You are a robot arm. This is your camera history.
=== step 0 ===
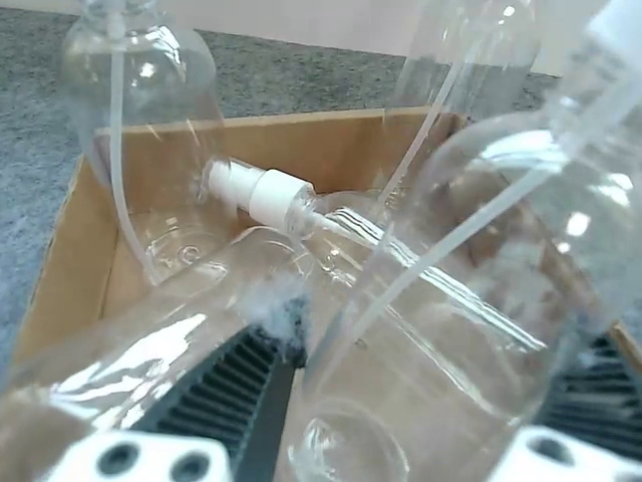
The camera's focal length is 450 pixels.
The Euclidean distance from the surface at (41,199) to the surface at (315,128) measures 12.4 centimeters.
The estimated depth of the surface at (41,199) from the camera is 19.8 centimeters.
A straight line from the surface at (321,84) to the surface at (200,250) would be 14.1 centimeters long.
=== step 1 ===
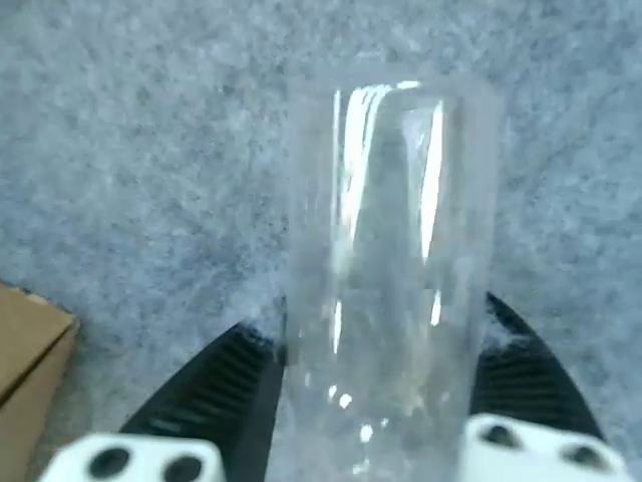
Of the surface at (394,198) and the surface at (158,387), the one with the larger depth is the surface at (158,387).
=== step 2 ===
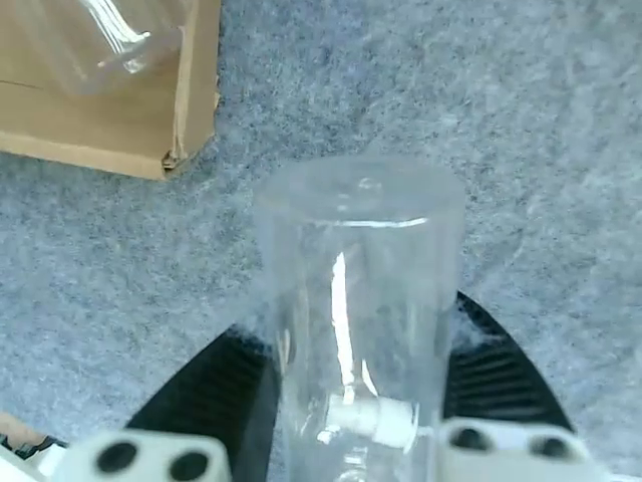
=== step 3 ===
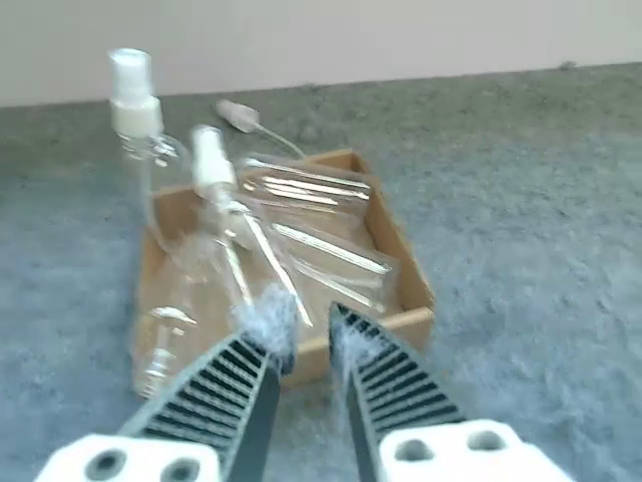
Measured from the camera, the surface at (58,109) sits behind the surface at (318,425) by 25.1 centimeters.
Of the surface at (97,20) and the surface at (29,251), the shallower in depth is the surface at (29,251).
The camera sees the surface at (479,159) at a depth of 36.3 centimeters.
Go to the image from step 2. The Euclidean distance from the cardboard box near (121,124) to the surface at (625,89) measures 15.4 centimeters.
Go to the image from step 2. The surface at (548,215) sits 16.2 centimeters from the camera.
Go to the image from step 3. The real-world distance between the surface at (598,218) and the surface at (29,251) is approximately 41.6 centimeters.
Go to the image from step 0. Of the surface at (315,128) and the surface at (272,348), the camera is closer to the surface at (272,348).
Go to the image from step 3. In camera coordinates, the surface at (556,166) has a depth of 34.7 centimeters.
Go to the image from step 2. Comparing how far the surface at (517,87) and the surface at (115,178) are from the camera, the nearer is the surface at (517,87).
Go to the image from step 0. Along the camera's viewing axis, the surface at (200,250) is 18.0 centimeters out.
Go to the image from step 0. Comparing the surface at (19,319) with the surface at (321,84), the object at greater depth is the surface at (321,84).
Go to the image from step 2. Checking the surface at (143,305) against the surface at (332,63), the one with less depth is the surface at (332,63).
